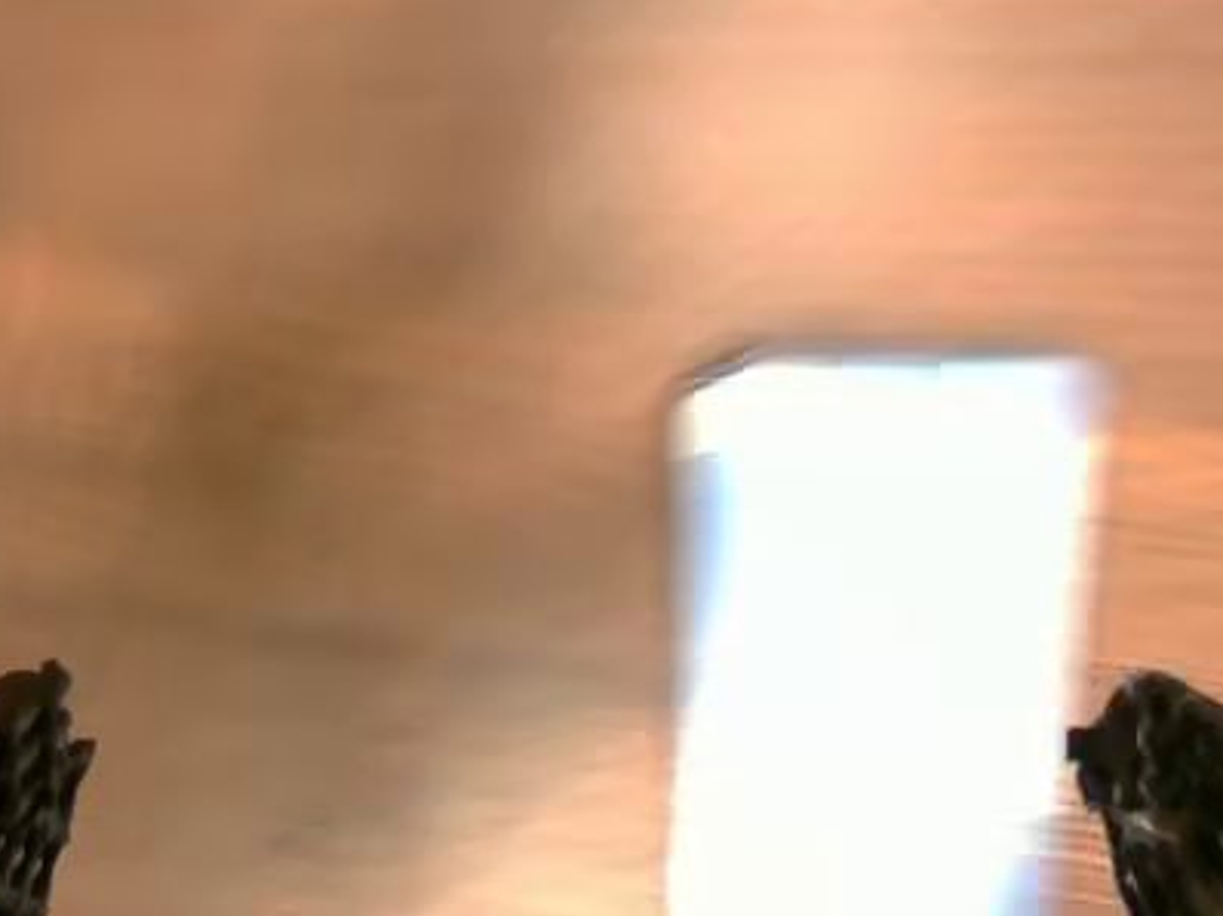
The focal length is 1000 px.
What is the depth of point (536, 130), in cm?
19.4
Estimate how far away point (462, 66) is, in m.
0.19
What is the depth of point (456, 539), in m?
0.21
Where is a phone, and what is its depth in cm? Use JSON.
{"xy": [886, 477], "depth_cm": 20.4}
